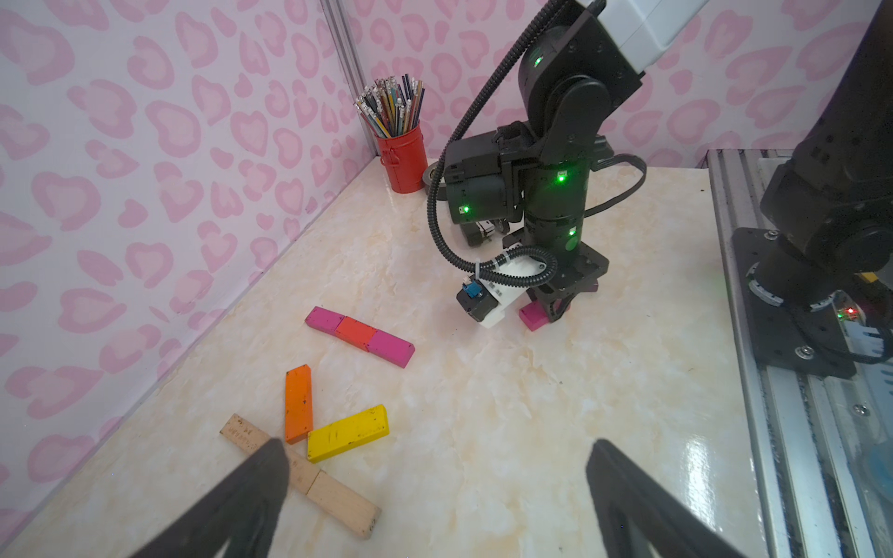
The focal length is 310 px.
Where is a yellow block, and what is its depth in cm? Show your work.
Position in the image: (355, 431)
Endpoints: (307, 449), (387, 418)
Apparent size = √((387 - 307)² + (449 - 418)²) = 86 px
True size ≈ 9.3 cm
Depth = focal length × true size / apparent size = 310 × 9.3 / 86 = 33.5 cm
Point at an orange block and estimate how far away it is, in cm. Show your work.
Position in the image: (299, 394)
Endpoints: (298, 367), (298, 441)
Apparent size = 441 - 367 = 74 px
True size ≈ 8.8 cm
Depth = focal length × true size / apparent size = 310 × 8.8 / 74 = 36.9 cm
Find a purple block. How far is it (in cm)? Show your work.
Position in the image: (389, 347)
Endpoints: (371, 338), (410, 357)
Apparent size = √((410 - 371)² + (357 - 338)²) = 43 px
True size ≈ 6.1 cm
Depth = focal length × true size / apparent size = 310 × 6.1 / 43 = 44.0 cm
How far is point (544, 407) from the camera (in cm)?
34.0
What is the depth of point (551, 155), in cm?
22.5
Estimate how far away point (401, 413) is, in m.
0.368
